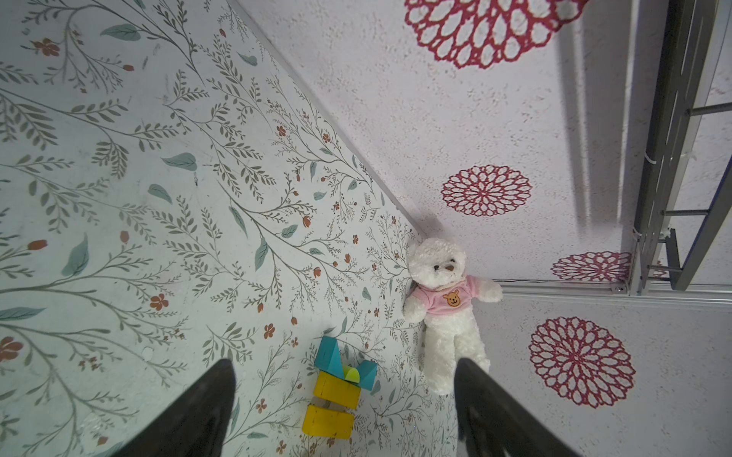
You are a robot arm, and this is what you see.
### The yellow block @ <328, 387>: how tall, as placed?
I'd say 0.9in.

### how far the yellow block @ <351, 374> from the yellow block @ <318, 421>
~2.8in

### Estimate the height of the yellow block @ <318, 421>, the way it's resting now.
It's 0.7in tall.

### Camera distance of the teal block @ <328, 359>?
It's about 14.6in away.

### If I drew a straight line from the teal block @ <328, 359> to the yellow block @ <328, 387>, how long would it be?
It comes to 1.5in.

